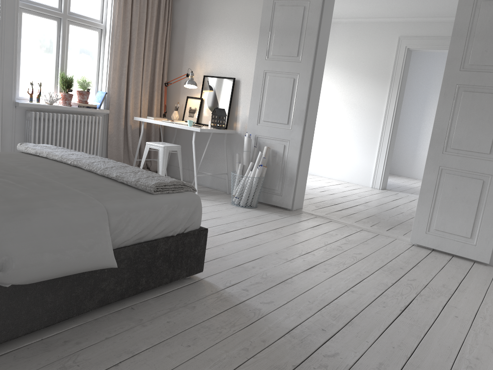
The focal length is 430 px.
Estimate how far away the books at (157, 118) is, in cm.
532.1
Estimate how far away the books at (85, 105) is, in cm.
495.2
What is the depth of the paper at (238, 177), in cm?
476.1
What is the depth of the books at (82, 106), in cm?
496.4
